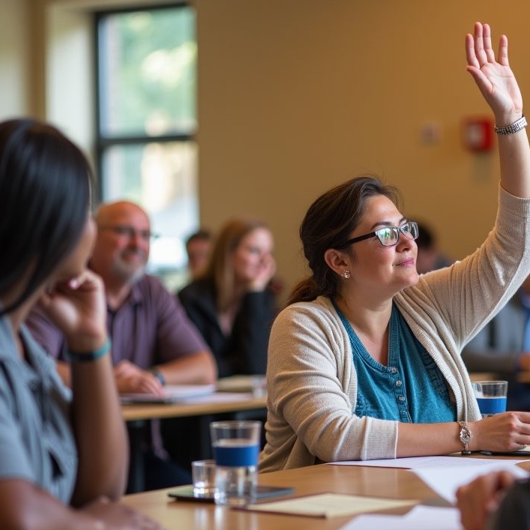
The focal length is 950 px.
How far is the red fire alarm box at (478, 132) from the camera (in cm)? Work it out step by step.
Opposite edges: (477, 117), (477, 153)
True size ≈ 23.6 cm
Apparent size = 153 − 117 = 36 px
Depth = focal length × true size ÷ apparent size = 950 × 23.6 ÷ 36 = 622.8 cm
